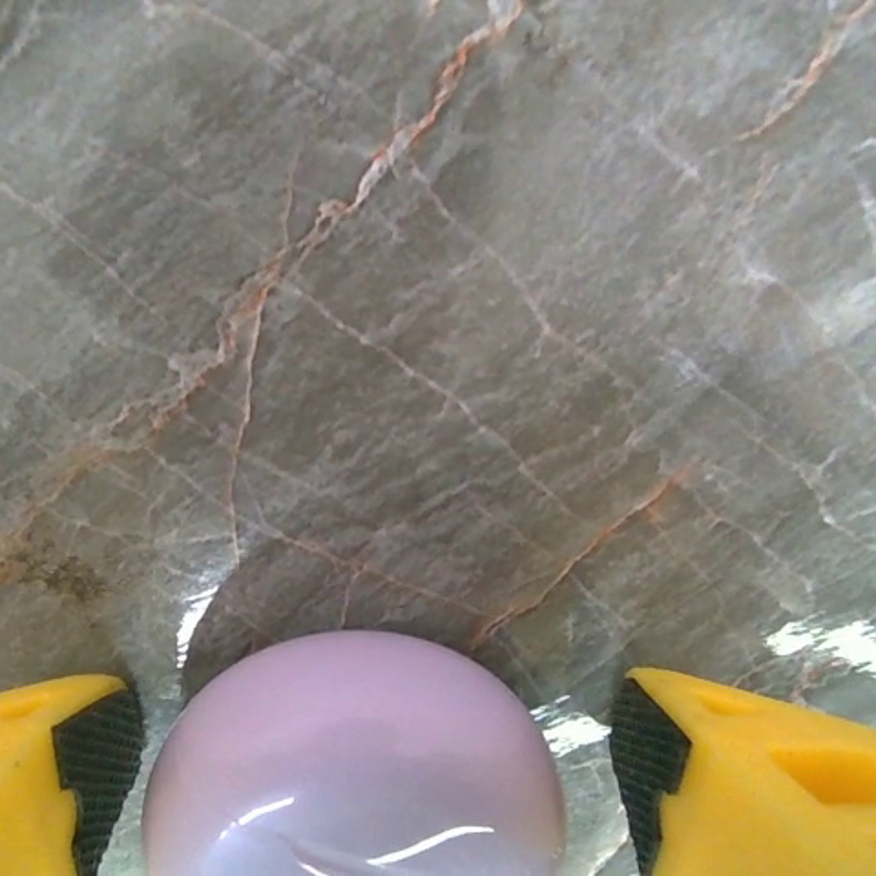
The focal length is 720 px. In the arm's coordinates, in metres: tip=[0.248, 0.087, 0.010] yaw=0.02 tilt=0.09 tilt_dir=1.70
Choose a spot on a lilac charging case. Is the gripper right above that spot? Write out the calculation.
Lilac charging case: at (354, 730)
Where the gripper would land: (364, 700)
Offset right in the image ≈ -0.001 m
Offset up in the image ≈ 0.012 m, ignoring height (the point only appears below the landing spot because of the viewpoint)
Image right, in the arm's axes = (cos(yaw), sin(yaw)) = (cos(0.02), sin(0.02)) = (1.000, 0.020)
Image up, in the arm's axes = (-sin(yaw), cos(yaw)) = (-0.020, 1.000)
Move = offset right * image right + offset up * image up = -0.001 * (1.000, 0.020) + 0.012 * (-0.020, 1.000) = (-0.001, 0.012) m
Target = tip + move = (0.248, 0.087) + (-0.001, 0.012) = (0.247, 0.099) m
Distance to move = sqrt((-0.001)^2 + 0.012^2) = 0.012 m
Lined up (within 0.02 m)? 0.012 < 0.02, so yes
